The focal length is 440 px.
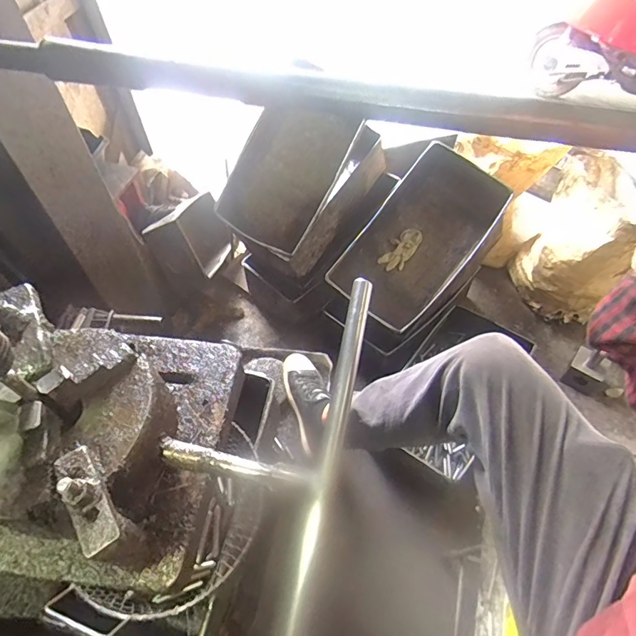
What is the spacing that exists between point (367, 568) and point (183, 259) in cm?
123.2

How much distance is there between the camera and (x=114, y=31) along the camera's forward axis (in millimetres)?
1756

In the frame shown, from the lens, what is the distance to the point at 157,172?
6.380 ft

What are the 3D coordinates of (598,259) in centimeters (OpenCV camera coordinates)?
(89.7, -18.8, 140.2)

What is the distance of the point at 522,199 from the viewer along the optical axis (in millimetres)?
1967

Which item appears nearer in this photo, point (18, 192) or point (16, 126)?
point (16, 126)

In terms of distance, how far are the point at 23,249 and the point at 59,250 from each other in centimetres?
12.4

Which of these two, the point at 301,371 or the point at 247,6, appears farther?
the point at 247,6

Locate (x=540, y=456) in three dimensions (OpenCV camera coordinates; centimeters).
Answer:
(27.6, 17.2, 54.5)

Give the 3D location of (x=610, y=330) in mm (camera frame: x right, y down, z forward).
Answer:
(240, 10, 360)

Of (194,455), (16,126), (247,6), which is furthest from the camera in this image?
(247,6)

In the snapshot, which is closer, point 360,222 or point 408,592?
point 408,592

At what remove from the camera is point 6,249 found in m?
1.240

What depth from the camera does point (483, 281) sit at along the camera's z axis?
192.9 cm

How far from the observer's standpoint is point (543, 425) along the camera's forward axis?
55.8 cm

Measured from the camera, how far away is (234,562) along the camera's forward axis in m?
0.669

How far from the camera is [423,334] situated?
158.0 centimetres

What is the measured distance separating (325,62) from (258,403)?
3.045 feet

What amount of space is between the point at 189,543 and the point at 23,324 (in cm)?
28.3

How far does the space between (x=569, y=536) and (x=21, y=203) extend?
50.82 inches

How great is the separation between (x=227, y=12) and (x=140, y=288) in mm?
949

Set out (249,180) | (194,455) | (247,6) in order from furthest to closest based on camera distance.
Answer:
(249,180)
(247,6)
(194,455)

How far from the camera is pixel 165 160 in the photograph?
2.206 metres
